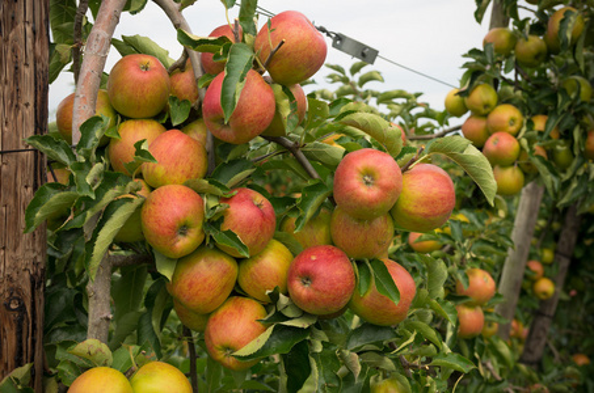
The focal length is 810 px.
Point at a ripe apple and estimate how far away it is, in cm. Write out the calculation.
Location: (173, 220)
Opposite edges: (171, 185), (176, 257)
Size in the image = sqrt((176 - 171)^2 + (257 - 185)^2) = 72 px
Real size: about 7.5 cm
Distance = focal length * real size / size in the image = 810 * 7.5 / 72 = 84.4 cm
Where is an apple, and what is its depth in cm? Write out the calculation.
Location: (293, 49)
Opposite edges: (276, 16), (306, 79)
Size in the image = sqrt((306 - 276)^2 + (79 - 16)^2) = 70 px
Real size: about 7.5 cm
Distance = focal length * real size / size in the image = 810 * 7.5 / 70 = 86.8 cm
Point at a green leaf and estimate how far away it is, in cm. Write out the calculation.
Location: (235, 77)
Opposite edges: (224, 121), (244, 43)
Size in the image = sqrt((244 - 224)^2 + (121 - 43)^2) = 81 px
Real size: about 8.1 cm
Distance = focal length * real size / size in the image = 810 * 8.1 / 81 = 81.0 cm
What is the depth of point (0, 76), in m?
0.892
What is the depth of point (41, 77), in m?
0.921
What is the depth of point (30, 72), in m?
0.910
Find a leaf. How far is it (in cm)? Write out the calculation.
Location: (467, 161)
Opposite edges: (439, 138), (496, 189)
Size in the image = sqrt((496 - 439)^2 + (189 - 138)^2) = 76 px
Real size: about 8.5 cm
Distance = focal length * real size / size in the image = 810 * 8.5 / 76 = 90.6 cm
